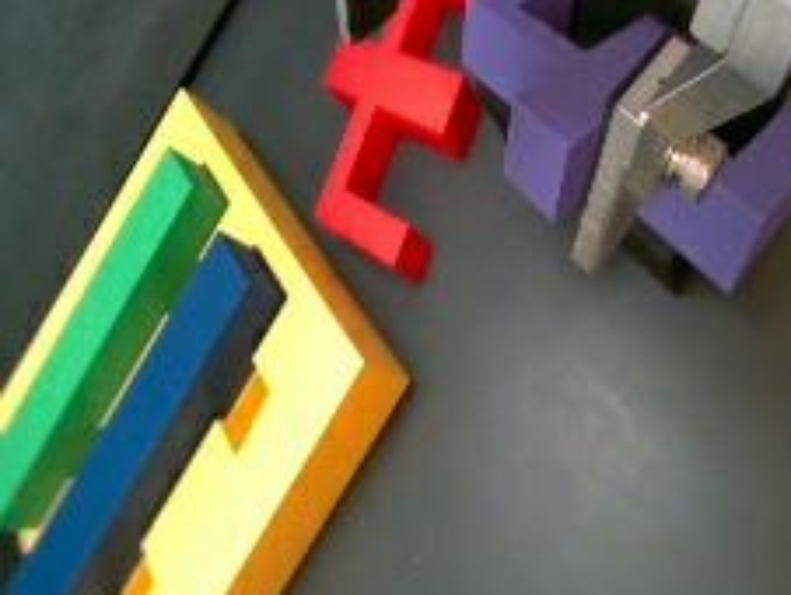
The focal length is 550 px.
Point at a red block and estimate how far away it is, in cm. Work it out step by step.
Position in the image: (393, 92)
Opposite edges: (331, 72), (478, 120)
Span in pixels = √((478 - 331)² + (120 - 72)²) = 155 px
Physical span ≈ 10.3 cm
Distance = focal length · physical span / span in pixels = 550 · 10.3 / 155 = 36.5 cm
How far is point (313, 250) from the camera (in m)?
0.353
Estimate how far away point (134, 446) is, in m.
0.292
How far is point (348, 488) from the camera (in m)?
0.322
